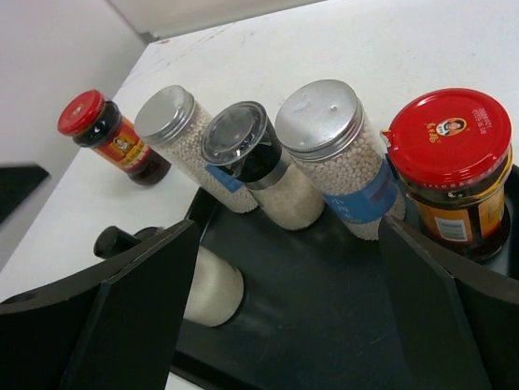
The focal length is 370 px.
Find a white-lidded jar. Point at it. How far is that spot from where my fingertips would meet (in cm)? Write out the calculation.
Where the fingertips would meet: at (288, 226), depth ≈ 14.9 cm
White-lidded jar: at (171, 122), depth ≈ 30.4 cm
Ahead = object depth - fingertip depth = 30.4 - 14.9 = 15.5 cm
Right of the fingertips ≈ -10.2 cm
Down from the fingertips ≈ -6.5 cm
Total distance = sqrt(ahead^2 + right^2 + down^2) = sqrt(15.5^2 + (-10.2)^2 + (-6.5)^2) = 19.7 cm
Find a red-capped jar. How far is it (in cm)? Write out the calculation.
Pixel: (449, 137)
Edges: (410, 197), (511, 150)
Apparent span = sqrt((511 - 410)^2 + (197 - 150)^2) = 111 px
True span ≈ 6.1 cm
Depth = focal length * true span / apparent span = 370 * 6.1 / 111 = 20.3 cm
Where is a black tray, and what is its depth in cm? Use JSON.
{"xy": [310, 333], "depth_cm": 31.3}
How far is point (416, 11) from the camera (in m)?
0.471
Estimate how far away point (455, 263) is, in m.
0.093
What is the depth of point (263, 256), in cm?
37.5
